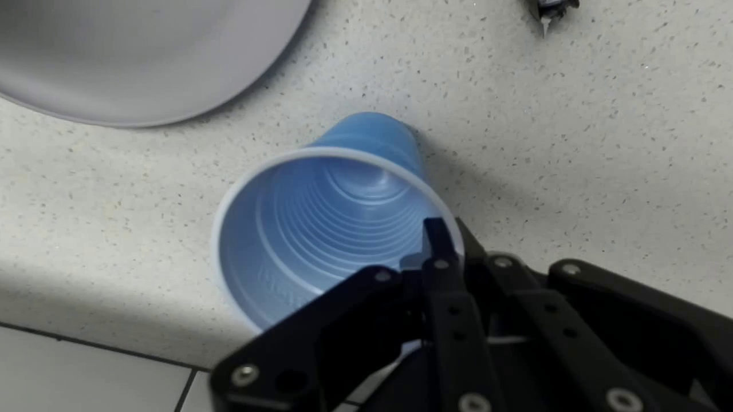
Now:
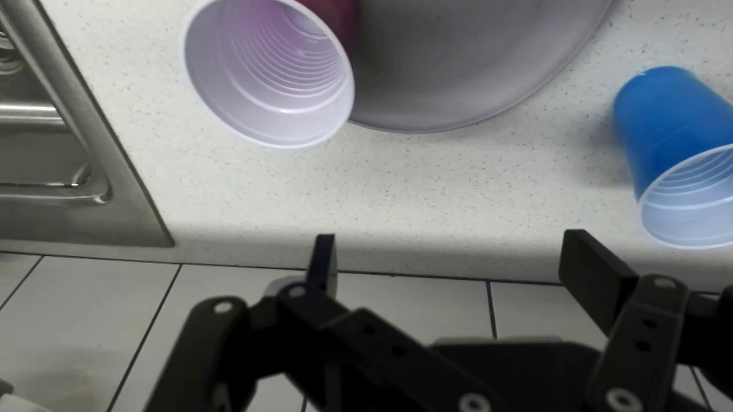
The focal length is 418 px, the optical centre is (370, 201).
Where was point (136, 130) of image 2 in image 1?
out of view
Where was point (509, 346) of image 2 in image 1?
on the gripper
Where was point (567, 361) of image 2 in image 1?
on the gripper
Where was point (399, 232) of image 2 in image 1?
[66, 274]
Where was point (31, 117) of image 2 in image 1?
out of view
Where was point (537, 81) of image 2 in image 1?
[229, 90]
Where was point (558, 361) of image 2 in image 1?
on the gripper
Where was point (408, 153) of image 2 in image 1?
[71, 153]
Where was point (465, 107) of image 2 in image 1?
[139, 102]
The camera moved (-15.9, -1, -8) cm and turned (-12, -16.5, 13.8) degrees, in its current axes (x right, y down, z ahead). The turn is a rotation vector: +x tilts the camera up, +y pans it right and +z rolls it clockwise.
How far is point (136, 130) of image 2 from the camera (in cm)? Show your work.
In image 1: out of view, so can't triangulate
Depth by eye ≈ 40.9 cm
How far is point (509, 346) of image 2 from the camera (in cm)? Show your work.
In image 1: it moves with the camera, so can't triangulate
Depth by eye ≈ 9.2 cm
